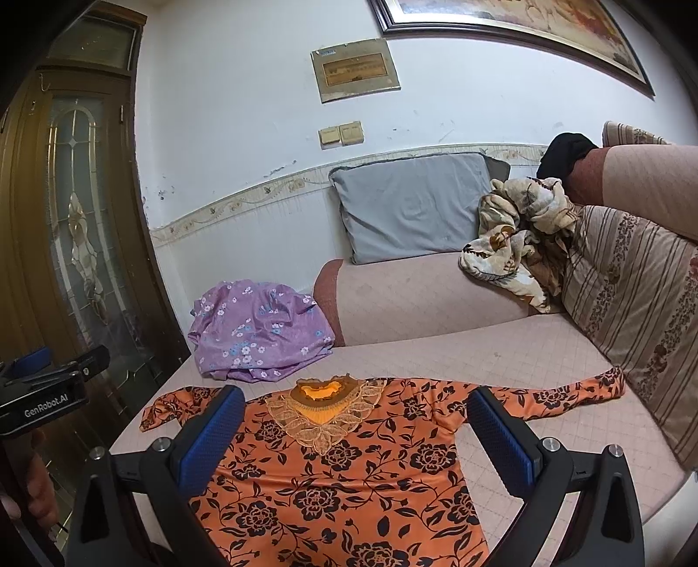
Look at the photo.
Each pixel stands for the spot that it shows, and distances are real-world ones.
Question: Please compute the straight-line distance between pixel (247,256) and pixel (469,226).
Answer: around 34.6in

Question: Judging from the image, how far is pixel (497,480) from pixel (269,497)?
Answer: around 13.9in

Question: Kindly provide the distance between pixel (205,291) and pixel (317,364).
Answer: around 31.0in

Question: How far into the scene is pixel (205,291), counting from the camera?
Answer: around 45.4in

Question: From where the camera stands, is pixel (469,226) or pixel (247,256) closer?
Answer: pixel (469,226)

